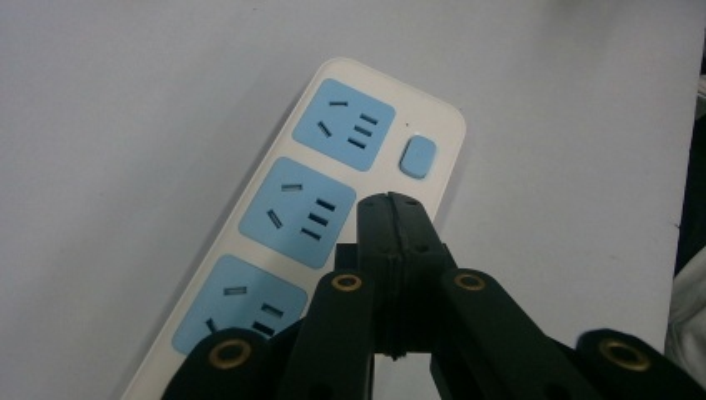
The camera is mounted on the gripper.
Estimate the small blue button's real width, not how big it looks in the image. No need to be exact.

~12 millimetres.

